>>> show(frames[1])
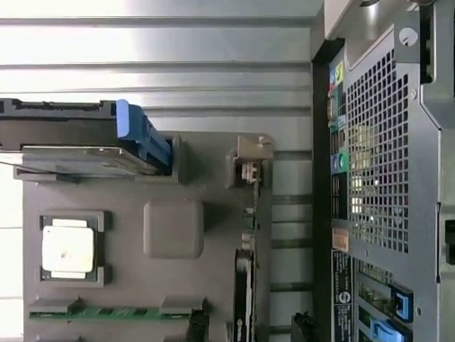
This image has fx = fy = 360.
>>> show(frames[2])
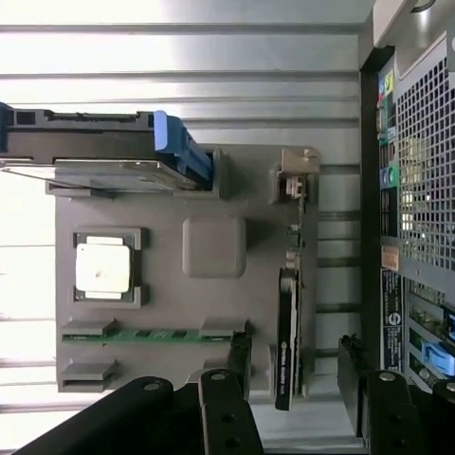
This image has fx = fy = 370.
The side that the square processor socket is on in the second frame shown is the left.
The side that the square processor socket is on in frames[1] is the left.
